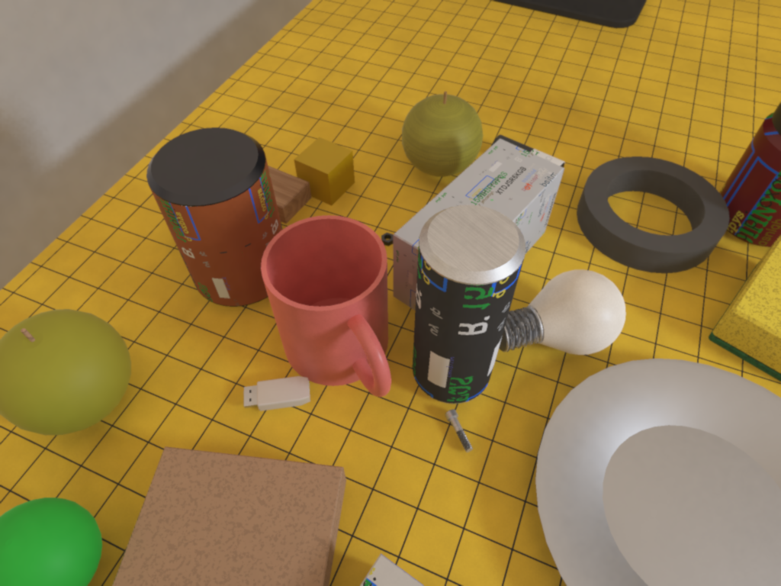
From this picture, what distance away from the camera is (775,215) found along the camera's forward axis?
41.6cm

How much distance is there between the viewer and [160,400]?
0.367 meters

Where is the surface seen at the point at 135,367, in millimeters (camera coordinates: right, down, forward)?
(-176, 51, 382)

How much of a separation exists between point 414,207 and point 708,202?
9.34 inches

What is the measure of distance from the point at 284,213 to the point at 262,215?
9.5cm

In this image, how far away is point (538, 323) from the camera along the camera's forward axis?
0.356 m

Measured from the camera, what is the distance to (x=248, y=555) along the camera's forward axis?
0.938 ft

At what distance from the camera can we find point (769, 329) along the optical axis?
35.5 cm

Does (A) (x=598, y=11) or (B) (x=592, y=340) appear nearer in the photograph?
(B) (x=592, y=340)

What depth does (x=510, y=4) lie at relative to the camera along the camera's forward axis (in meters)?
0.697

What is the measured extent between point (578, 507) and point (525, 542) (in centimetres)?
3.6

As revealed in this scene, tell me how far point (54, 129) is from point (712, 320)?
0.633 metres

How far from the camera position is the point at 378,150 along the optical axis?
0.524 meters

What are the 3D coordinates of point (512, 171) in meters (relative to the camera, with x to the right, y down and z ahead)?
(0.088, -0.088, 0.401)

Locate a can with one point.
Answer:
[463, 299]

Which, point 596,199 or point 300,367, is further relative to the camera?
point 596,199

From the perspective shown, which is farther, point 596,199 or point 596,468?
point 596,199

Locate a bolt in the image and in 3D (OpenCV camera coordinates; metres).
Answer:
(458, 429), at (0.043, 0.085, 0.347)

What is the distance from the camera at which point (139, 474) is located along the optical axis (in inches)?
13.26
